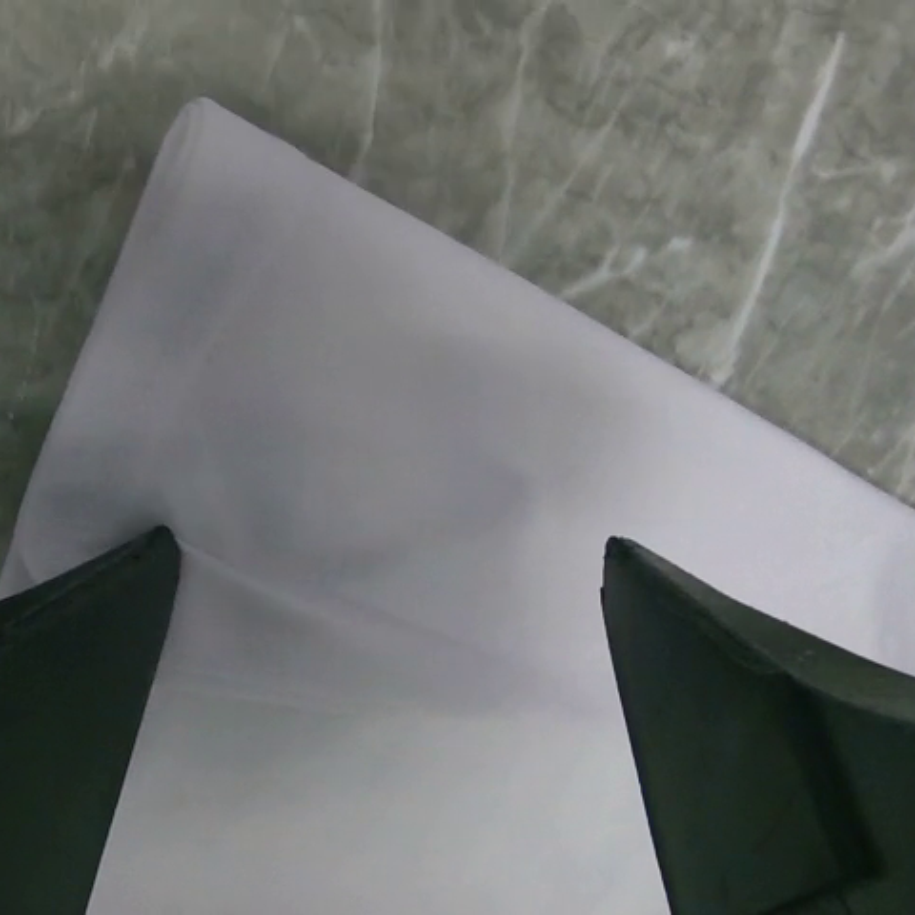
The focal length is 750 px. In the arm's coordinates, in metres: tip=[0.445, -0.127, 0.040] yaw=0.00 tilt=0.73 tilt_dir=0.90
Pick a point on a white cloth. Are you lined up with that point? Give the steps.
White cloth: pixel (393, 448)
Spot straight below the gripper: (341, 512)
Offset right in the picture ~ 0.013 m
Offset up in the picture ~ 0.013 m
Picture right, in the arm's axes = (cos(yaw), sin(yaw)) = (cos(0.00), sin(0.00)) = (1.000, 0.000)
Picture up, in the arm's axes = (-sin(yaw), cos(yaw)) = (0.000, 1.000)
Move = offset right * picture right + offset up * picture up = 0.013 * (1.000, 0.000) + 0.013 * (0.000, 1.000) = (0.013, 0.013) m
New position = tip + move = (0.445, -0.127) + (0.013, 0.013) = (0.458, -0.114) m
Distance to move = sqrt(0.013**2 + 0.013**2) = 0.018 m
Lined up (within 0.02 m)? 0.018 < 0.02, so yes
